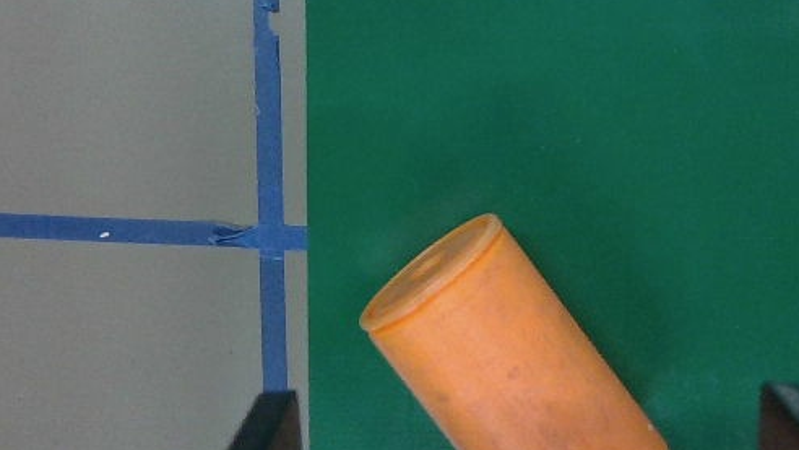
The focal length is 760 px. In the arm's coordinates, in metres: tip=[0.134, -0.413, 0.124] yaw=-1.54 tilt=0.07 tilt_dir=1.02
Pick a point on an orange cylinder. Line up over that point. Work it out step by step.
Orange cylinder: pixel (471, 327)
Spot straight below the gripper: (524, 367)
Offset right in the picture: about -0.012 m
Offset up in the picture: about 0.010 m
Picture right, in the arm's axes = (cos(yaw), sin(yaw)) = (cos(-1.54), sin(-1.54)) = (0.031, -1.000)
Picture up, in the arm's axes = (-sin(yaw), cos(yaw)) = (1.000, 0.031)
Move = offset right * picture right + offset up * picture up = -0.012 * (0.031, -1.000) + 0.010 * (1.000, 0.031) = (0.010, 0.012) m
New position = tip + move = (0.134, -0.413) + (0.010, 0.012) = (0.144, -0.401) m
Distance to move = sqrt(0.010^2 + 0.012^2) = 0.016 m
Lined up before moving (within 0.02 m)? 0.016 < 0.02, so yes
